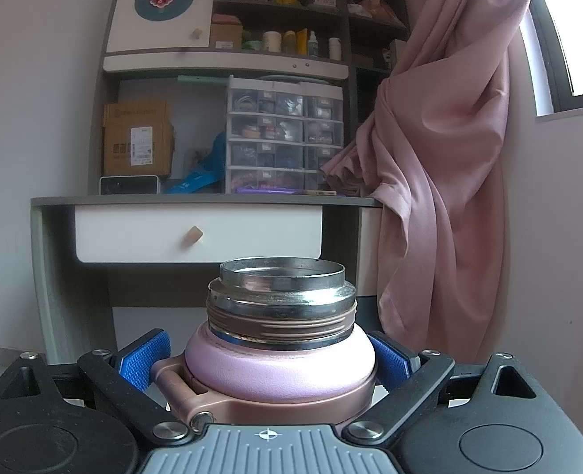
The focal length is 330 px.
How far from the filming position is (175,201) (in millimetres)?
702

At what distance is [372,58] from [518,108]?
0.718m

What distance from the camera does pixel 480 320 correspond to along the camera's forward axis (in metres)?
0.810

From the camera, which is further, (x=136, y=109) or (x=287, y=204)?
(x=136, y=109)

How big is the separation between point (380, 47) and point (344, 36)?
23.3 cm

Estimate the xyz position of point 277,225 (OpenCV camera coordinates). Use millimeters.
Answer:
(-33, -25, 763)

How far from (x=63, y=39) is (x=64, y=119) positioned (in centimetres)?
45.4

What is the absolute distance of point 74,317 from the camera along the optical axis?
0.837 meters

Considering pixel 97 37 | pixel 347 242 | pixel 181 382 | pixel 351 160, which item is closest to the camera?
pixel 181 382

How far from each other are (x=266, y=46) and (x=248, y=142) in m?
0.414

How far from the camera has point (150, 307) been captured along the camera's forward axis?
51.41 inches

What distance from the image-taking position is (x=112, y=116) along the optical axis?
41.47 inches

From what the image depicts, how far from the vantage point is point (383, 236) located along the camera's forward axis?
0.808 metres

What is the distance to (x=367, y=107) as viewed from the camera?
1.196 m

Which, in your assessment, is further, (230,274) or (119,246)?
(119,246)

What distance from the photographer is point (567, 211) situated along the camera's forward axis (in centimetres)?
61.3

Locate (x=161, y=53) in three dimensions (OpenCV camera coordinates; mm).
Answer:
(-459, -665, 1010)

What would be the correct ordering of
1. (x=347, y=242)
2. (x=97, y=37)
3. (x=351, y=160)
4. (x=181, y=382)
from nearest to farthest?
(x=181, y=382) < (x=347, y=242) < (x=351, y=160) < (x=97, y=37)

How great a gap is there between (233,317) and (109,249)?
69.8 cm

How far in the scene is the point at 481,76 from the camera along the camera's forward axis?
2.423ft

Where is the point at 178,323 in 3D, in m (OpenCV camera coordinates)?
(-0.481, 0.368, 1.339)

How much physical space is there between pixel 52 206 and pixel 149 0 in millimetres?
908
